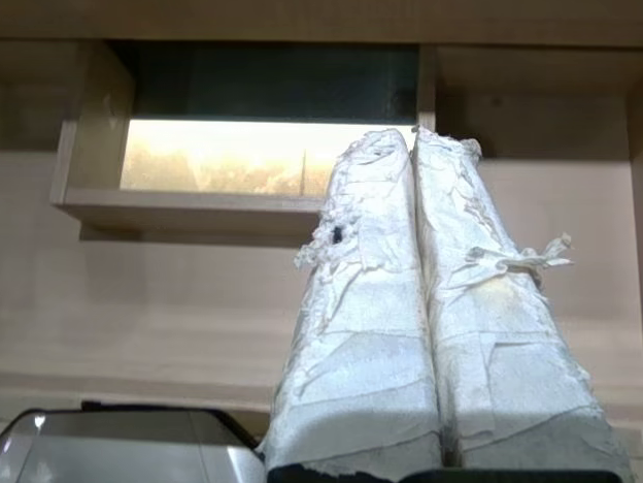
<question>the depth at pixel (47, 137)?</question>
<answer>Looks like 35.1 inches.</answer>
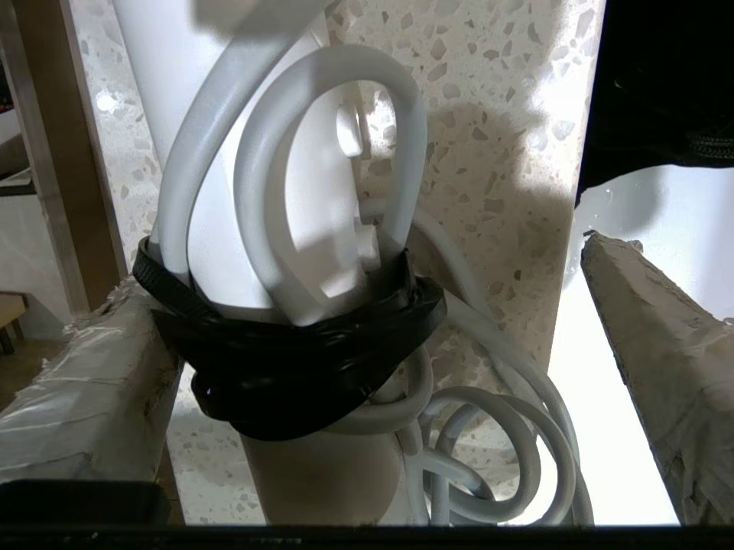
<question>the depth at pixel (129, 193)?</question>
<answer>Looks like 6.1 inches.</answer>
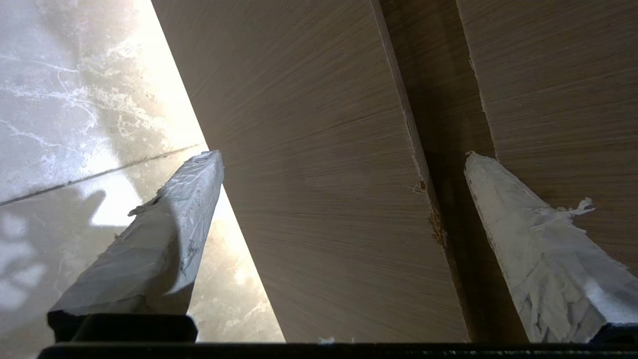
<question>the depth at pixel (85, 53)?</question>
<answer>Looks like 18.2 inches.</answer>
